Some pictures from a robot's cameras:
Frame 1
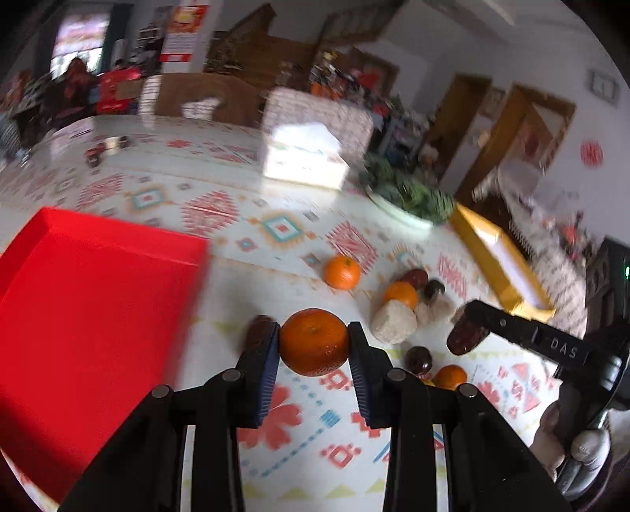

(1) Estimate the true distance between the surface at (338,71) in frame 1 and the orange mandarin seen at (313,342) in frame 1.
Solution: 328.2cm
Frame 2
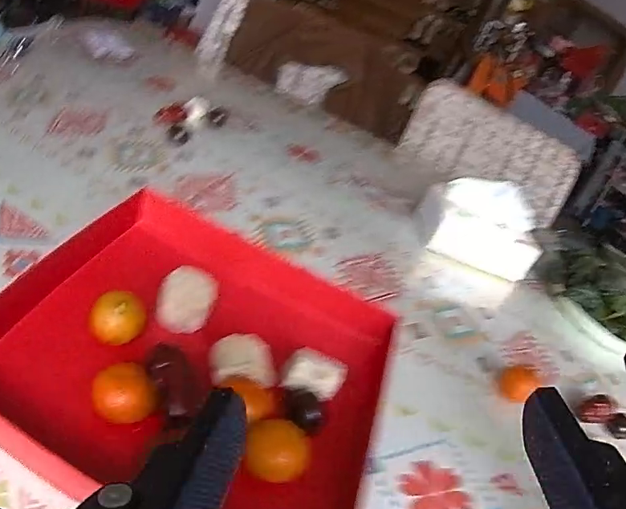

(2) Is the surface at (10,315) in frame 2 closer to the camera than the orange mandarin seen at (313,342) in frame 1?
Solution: No
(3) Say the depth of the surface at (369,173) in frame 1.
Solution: 46.0cm
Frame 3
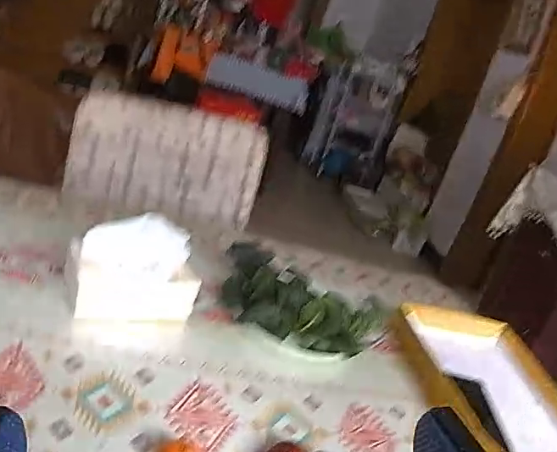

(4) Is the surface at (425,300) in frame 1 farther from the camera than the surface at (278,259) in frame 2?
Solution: No
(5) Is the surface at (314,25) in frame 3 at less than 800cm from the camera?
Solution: Yes
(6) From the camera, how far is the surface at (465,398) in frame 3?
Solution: 62.5cm
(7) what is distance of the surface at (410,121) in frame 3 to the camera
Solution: 420.1cm
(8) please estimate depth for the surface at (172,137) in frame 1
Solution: 40.5cm
